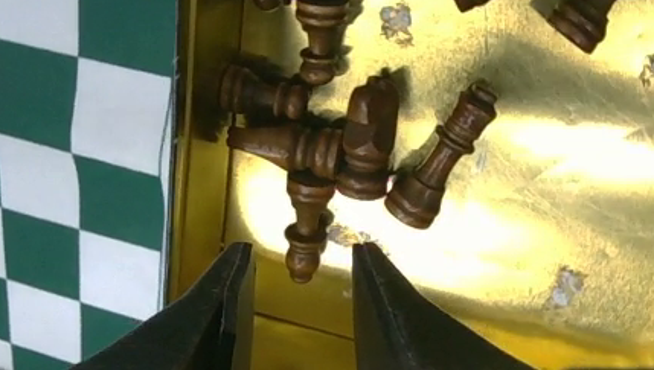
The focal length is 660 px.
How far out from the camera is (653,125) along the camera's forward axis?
198 millimetres

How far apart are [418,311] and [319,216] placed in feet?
0.43

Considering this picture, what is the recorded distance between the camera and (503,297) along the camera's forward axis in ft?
0.76

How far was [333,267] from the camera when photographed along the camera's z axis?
0.796ft

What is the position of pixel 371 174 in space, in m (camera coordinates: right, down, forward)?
(0.014, -0.003, 0.210)

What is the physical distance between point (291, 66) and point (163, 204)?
77 millimetres

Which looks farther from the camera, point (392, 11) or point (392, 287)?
point (392, 11)

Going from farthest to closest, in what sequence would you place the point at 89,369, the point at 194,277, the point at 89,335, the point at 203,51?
the point at 89,335 → the point at 194,277 → the point at 203,51 → the point at 89,369

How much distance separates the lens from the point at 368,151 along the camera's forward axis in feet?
0.67

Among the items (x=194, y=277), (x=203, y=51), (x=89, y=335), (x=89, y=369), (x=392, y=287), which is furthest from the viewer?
(x=89, y=335)

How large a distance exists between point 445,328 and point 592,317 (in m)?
0.15

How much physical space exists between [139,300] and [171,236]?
9.1 centimetres

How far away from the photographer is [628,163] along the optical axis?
20.4 cm

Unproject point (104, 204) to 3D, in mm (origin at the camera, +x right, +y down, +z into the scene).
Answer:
(-88, 8, 259)

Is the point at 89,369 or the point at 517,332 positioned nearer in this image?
the point at 89,369

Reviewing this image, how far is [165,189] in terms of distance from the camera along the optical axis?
24.9 cm

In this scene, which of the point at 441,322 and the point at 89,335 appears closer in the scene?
the point at 441,322

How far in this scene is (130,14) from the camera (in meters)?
0.23

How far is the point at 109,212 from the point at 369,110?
0.12 meters

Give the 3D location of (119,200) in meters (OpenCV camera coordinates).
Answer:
(-0.081, 0.006, 0.256)

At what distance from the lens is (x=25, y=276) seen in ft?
0.94

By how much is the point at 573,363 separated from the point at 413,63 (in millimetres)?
118

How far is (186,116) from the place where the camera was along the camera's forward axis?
187 millimetres
